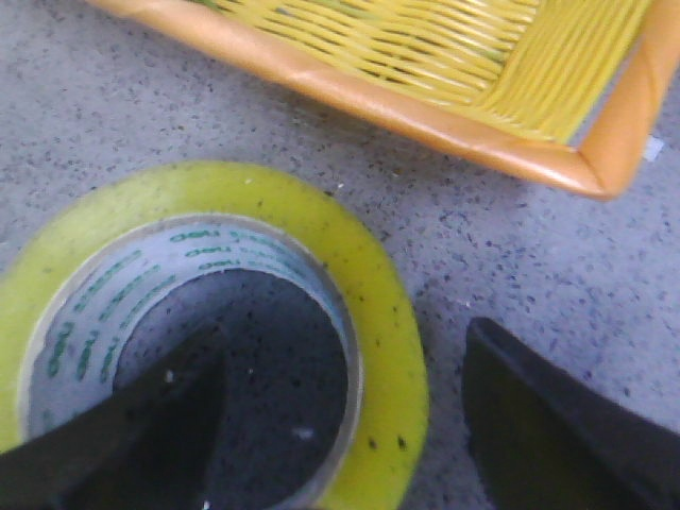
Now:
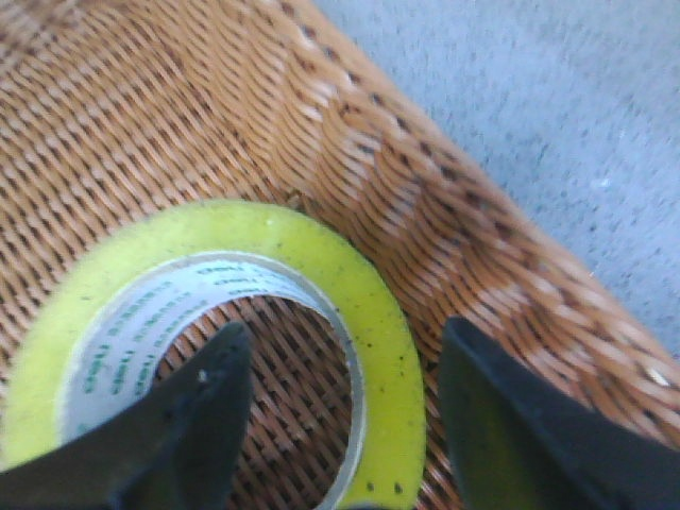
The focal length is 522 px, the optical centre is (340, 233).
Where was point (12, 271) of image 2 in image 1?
out of view
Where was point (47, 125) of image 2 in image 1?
out of view
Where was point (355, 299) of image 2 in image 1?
moved
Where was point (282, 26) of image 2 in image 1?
out of view
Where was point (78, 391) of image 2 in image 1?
moved
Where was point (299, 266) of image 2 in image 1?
moved
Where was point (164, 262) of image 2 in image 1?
moved
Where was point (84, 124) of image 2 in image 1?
out of view
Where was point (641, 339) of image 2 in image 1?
out of view
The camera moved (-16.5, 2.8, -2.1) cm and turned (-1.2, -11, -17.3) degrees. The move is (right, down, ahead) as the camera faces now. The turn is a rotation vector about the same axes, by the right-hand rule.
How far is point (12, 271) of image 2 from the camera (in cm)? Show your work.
Match in image 1: out of view, so can't triangulate
Depth by eye ≈ 20.8 cm
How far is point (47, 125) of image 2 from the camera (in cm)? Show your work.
Match in image 1: out of view, so can't triangulate
Depth by eye ≈ 22.5 cm
